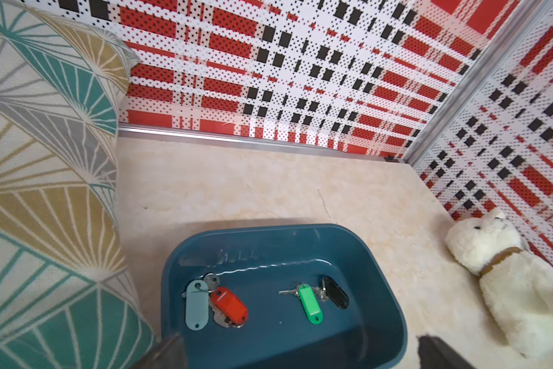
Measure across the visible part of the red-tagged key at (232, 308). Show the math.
Actual size ≈ 4.8 cm
Opposite edges: (214, 290), (245, 320)
Size in pixels = sqrt((245 - 214)^2 + (320 - 290)^2) = 43 px
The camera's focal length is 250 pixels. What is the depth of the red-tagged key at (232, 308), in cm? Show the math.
Depth = focal length * actual size / size in pixels = 250 * 4.8 / 43 = 27.9 cm
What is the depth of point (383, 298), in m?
0.32
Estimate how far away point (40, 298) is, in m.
0.14
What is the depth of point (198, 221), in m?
0.34
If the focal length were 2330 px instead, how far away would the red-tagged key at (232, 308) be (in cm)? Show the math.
Depth = focal length * actual size / size in pixels = 2330 * 4.8 / 43 = 260.1 cm
